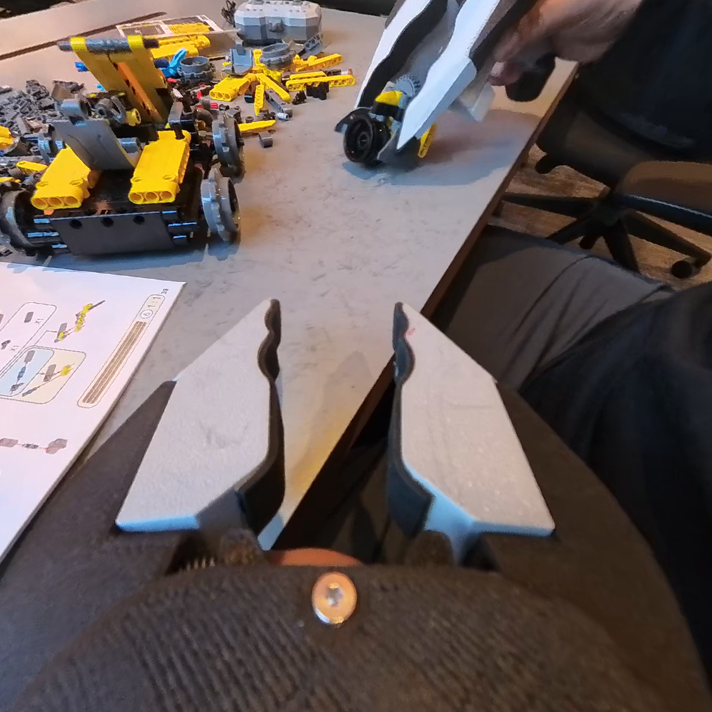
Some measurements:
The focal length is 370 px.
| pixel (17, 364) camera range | 16.5 cm |
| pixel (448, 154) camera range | 29.7 cm |
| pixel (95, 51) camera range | 20.1 cm |
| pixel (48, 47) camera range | 43.1 cm |
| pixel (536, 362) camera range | 28.2 cm |
